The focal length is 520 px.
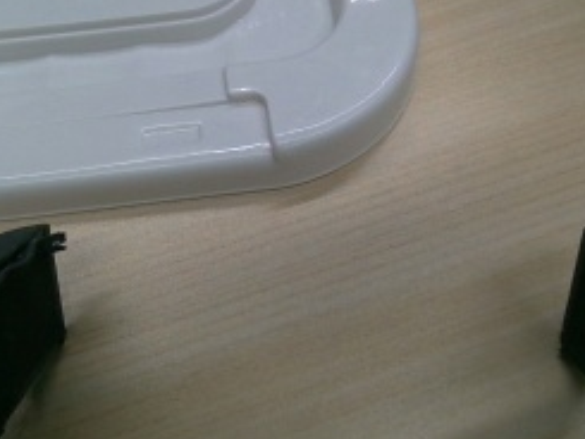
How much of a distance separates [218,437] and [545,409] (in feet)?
0.192

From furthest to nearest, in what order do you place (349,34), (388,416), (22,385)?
(349,34) > (388,416) > (22,385)

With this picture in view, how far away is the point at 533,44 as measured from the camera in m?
0.133

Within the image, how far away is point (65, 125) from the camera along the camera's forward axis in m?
0.105

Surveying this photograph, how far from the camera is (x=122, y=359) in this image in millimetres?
95

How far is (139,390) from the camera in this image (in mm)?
92

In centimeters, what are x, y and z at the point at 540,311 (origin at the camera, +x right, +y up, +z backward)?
(4.8, -1.8, -10.3)

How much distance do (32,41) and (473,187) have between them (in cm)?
10.4

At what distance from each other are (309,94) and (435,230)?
0.039 meters

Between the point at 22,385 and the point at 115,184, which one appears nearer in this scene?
the point at 22,385

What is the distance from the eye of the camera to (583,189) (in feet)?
0.377

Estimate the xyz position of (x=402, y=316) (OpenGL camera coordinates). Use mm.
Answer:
(21, -19, -101)

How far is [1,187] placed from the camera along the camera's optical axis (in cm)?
9.9

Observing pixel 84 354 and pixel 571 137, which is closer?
pixel 84 354

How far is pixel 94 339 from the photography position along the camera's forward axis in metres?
0.096

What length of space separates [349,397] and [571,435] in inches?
1.54

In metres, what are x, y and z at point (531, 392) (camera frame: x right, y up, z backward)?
(0.043, -0.031, -0.096)

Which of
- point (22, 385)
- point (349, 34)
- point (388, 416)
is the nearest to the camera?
point (22, 385)

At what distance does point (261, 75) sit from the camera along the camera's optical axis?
0.110 m

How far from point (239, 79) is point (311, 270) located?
0.043 meters

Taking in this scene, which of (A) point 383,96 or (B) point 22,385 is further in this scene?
(A) point 383,96

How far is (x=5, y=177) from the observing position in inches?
3.90

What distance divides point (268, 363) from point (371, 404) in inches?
0.78
